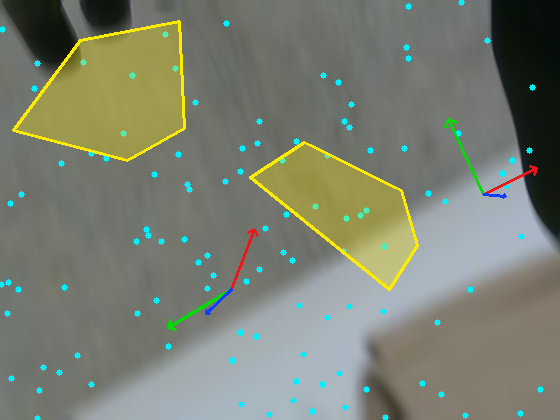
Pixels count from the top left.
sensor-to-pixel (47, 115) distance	631 mm
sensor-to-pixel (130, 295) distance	665 mm
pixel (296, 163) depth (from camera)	712 mm
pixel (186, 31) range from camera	668 mm
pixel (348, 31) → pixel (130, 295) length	444 mm
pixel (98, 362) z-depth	659 mm
